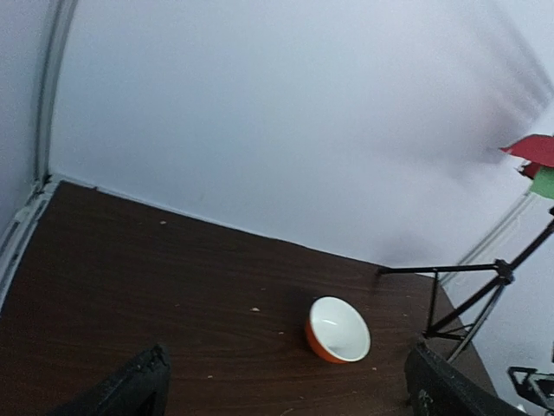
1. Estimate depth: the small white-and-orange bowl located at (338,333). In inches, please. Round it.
18
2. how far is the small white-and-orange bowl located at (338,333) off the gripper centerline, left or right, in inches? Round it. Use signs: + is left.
-3
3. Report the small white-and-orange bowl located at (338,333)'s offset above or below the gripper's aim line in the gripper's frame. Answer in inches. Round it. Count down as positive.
11
